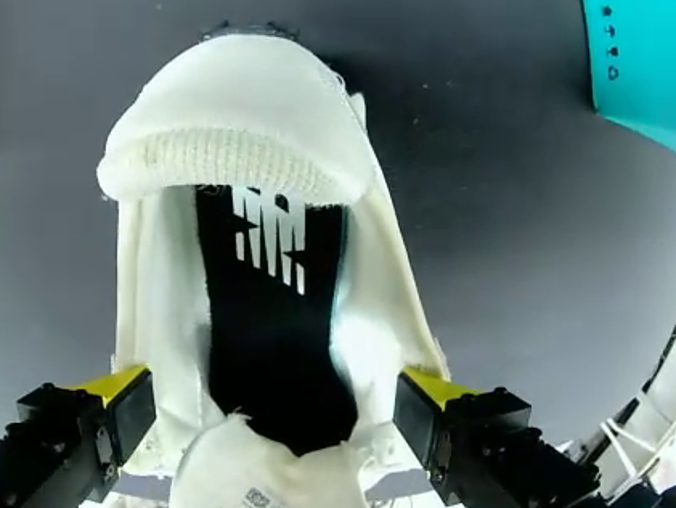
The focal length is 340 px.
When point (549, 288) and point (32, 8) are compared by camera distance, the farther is point (549, 288).
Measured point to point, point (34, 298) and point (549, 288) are 367 millimeters apart.
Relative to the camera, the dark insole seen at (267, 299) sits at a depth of 139 millimeters.
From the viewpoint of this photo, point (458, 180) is 175 millimeters away.
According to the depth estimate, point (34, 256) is 149 millimeters from the camera.
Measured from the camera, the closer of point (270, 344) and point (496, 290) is point (270, 344).
